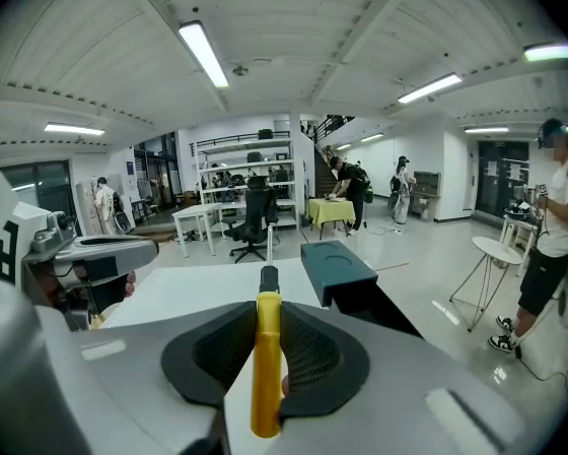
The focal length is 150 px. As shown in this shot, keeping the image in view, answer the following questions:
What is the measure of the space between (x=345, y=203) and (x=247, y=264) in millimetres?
2307

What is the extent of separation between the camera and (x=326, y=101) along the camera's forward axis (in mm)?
2879

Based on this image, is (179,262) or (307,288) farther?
(179,262)

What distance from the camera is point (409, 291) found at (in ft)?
4.379

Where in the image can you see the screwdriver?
[267,367]

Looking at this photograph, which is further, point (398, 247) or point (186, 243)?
point (186, 243)

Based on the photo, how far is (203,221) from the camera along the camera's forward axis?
3.117 m

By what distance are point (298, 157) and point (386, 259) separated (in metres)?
2.534

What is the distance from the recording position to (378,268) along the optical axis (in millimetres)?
1778

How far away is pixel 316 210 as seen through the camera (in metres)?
2.570

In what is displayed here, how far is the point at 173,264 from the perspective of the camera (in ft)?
6.689

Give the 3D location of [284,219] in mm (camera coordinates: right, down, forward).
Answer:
(13, -172, 3412)

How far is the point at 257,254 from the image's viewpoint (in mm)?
2043

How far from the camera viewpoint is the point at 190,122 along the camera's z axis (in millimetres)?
2780

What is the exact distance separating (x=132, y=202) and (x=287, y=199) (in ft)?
15.563

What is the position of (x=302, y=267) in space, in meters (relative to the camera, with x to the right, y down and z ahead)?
(0.067, 0.141, 0.530)

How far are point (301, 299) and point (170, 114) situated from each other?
4.241 metres

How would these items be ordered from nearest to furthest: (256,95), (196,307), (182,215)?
(196,307) < (182,215) < (256,95)
